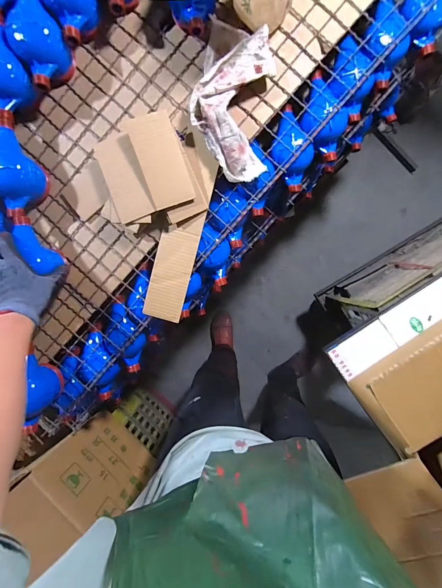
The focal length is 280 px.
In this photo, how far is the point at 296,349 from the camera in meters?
1.243

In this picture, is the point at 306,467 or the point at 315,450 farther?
the point at 315,450

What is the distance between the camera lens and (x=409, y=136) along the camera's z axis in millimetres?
1116

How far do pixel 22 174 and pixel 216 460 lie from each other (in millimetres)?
534

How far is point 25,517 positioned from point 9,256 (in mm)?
473

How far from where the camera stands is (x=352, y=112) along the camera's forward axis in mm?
544

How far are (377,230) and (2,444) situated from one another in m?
1.315

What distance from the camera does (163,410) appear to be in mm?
1164

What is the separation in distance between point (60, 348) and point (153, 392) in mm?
671

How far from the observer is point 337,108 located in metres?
0.494

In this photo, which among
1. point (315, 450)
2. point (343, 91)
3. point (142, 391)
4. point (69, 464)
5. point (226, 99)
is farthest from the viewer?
point (142, 391)

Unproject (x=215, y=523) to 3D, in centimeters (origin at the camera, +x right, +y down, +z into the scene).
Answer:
(-0.5, 18.4, 22.5)

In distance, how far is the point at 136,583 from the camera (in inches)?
7.05

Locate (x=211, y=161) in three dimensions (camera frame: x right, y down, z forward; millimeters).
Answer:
(-17, -240, 510)

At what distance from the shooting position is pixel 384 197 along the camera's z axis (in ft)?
3.773

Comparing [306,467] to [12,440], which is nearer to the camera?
[306,467]

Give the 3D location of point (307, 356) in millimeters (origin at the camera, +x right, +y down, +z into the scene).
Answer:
(367, 268, 1200)

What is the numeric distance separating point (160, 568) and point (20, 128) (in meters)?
0.698

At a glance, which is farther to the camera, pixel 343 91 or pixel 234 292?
pixel 234 292

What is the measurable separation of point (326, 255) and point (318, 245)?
0.192 ft

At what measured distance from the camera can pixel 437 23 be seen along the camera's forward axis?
1.673 feet

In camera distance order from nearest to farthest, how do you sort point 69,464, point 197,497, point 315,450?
point 197,497 < point 315,450 < point 69,464

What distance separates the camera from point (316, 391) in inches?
46.15
